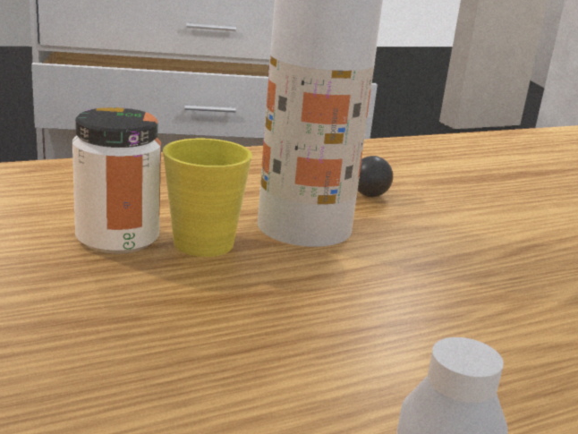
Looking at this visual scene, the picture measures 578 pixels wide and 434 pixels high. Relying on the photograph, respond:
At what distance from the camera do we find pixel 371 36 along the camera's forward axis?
0.606 metres

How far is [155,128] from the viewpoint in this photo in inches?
23.39

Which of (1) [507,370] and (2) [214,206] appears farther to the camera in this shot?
(2) [214,206]

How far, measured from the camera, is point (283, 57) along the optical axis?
610 mm

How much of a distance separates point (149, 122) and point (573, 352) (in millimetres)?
361

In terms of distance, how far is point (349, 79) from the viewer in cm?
60.6

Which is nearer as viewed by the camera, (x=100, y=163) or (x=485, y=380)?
(x=485, y=380)

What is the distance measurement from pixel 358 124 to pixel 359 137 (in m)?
0.013

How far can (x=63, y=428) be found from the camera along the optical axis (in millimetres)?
412

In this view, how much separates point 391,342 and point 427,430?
0.210 meters

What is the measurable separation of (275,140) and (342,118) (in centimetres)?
6.1

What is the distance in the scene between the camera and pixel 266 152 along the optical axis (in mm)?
654

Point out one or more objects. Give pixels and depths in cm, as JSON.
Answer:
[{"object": "bottle", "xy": [450, 430], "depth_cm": 31.0}, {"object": "jar", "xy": [116, 179], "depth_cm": 58.2}, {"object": "cup", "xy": [205, 193], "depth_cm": 59.1}, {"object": "ball", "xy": [374, 176], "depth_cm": 75.8}]

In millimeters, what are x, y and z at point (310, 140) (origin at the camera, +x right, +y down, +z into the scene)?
(18, -63, 621)

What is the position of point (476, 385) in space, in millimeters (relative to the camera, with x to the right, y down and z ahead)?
(77, 69, 306)

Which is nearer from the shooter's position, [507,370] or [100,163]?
[507,370]

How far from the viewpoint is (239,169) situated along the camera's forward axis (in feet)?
1.950

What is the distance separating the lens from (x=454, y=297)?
594 millimetres
